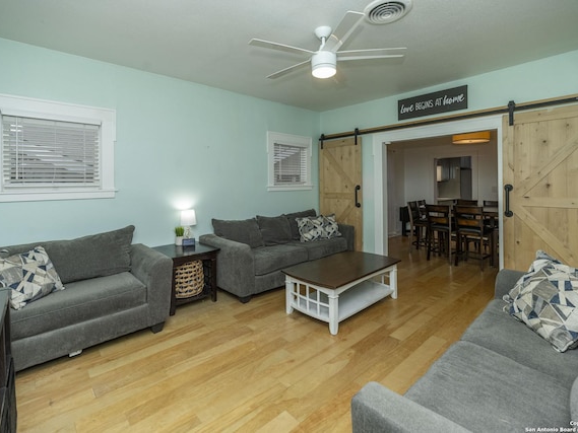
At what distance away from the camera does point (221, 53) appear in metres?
3.04

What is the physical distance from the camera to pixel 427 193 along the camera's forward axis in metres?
8.29

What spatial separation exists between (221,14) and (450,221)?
4471mm

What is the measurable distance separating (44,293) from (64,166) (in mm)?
1373

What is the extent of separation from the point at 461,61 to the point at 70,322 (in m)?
4.52

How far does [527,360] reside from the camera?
148 centimetres

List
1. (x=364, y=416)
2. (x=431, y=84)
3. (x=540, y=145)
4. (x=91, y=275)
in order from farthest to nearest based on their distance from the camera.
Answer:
1. (x=431, y=84)
2. (x=540, y=145)
3. (x=91, y=275)
4. (x=364, y=416)

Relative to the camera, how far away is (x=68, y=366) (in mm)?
2282

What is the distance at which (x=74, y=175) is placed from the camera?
10.3ft

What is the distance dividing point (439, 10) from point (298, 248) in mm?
2815

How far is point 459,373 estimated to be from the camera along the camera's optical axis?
1373 millimetres

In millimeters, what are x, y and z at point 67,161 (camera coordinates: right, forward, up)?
(-2259, 3083, 559)

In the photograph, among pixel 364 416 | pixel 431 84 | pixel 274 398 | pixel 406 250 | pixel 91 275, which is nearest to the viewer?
pixel 364 416

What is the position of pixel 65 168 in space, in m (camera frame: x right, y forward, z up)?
(-2.28, 3.08, 0.49)

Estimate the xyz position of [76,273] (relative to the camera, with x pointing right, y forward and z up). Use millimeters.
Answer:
(-1927, 2743, -516)

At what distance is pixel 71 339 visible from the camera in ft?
7.56

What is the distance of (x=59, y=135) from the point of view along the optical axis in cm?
302

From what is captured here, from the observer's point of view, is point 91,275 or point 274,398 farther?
point 91,275

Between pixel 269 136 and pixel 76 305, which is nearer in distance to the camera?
pixel 76 305

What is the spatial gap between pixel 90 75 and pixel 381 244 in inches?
175

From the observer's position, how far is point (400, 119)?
452cm

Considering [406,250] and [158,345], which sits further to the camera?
[406,250]

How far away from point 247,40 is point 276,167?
2.37m
